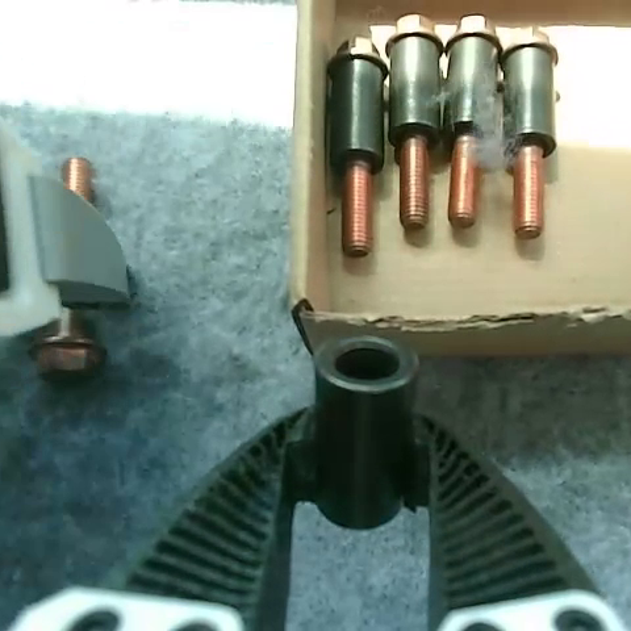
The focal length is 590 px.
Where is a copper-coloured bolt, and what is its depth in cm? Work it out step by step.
Position in the image: (356, 235)
Edges: (357, 161), (357, 257)
Apparent size = 257 - 161 = 96 px
True size ~ 3.1 cm
Depth = focal length * true size / apparent size = 590 * 3.1 / 96 = 19.1 cm
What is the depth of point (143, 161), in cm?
20.0
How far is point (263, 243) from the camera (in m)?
0.194
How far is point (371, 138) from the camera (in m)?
0.188
